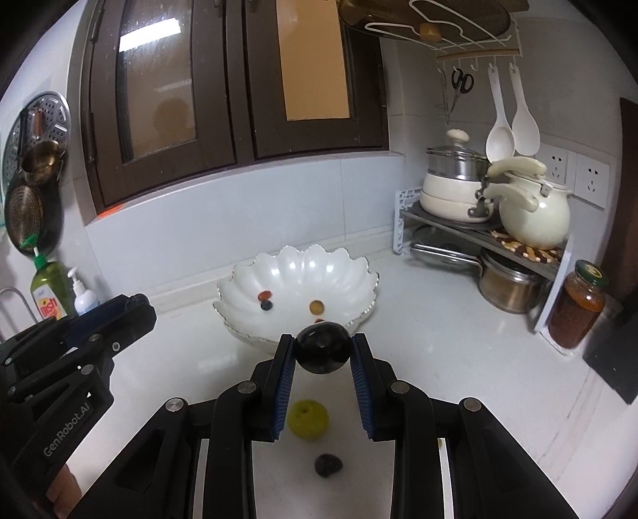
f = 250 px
Please report the distance between the lens and pixel (201,262).
Options: 14.2 cm | 48.2 cm | 26.2 cm
48.2 cm
Where along the depth axis is pixel (216,345), counting from the camera?
Options: 38.8 cm | 55.6 cm
38.8 cm
Estimate the true distance between pixel (216,345) and pixel (201,262).
Options: 19.1 cm | 11.3 cm
19.1 cm
